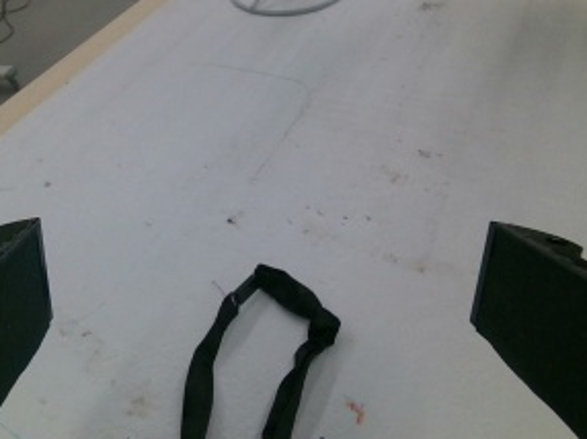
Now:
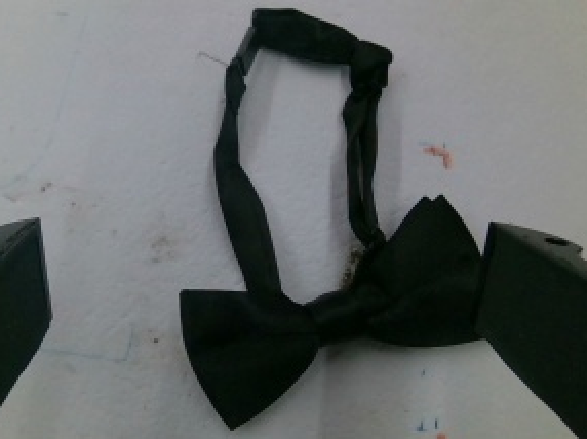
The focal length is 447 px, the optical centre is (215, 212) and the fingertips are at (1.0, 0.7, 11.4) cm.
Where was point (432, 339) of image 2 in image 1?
out of view
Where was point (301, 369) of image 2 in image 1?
out of view
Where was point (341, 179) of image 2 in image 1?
[271, 402]
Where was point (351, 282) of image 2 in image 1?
out of view
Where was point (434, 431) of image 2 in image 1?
out of view
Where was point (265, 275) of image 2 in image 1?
out of view
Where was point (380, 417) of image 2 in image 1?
out of view
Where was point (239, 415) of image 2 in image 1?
out of view
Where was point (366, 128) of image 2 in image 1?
[303, 371]
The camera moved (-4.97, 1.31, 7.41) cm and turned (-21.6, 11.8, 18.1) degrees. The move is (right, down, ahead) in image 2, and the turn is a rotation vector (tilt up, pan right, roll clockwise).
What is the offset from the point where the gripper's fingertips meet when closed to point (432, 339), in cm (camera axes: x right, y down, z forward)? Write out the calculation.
Match in image 1: out of view, so can't triangulate
Estimated depth ≈ 14.2 cm
Right of the camera = (x − centre x) × depth ÷ focal length = (432 − 215) × 14.2 ÷ 447 = 6.9 cm
Down from the camera = (y − centre y) × depth ÷ focal length = (339 − 212) × 14.2 ÷ 447 = 4.0 cm
From the fingertips = (right, down, depth) − fingertips = (6.9, 4.0, 14.2) − (1.0, 0.7, 11.4) = (5.9, 3.3, 2.8) cm
Between the fingers? no
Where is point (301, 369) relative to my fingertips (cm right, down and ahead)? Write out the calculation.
Match in image 1: out of view, so can't triangulate
Estimated depth ≈ 14.0 cm
Right of the camera = (x − centre x) × depth ÷ focal length = (301 − 215) × 14.0 ÷ 447 = 2.7 cm
Down from the camera = (y − centre y) × depth ÷ focal length = (369 − 212) × 14.0 ÷ 447 = 4.9 cm
From the fingertips = (right, down, depth) − fingertips = (2.7, 4.9, 14.0) − (1.0, 0.7, 11.4) = (1.7, 4.2, 2.6) cm
Between the fingers? no
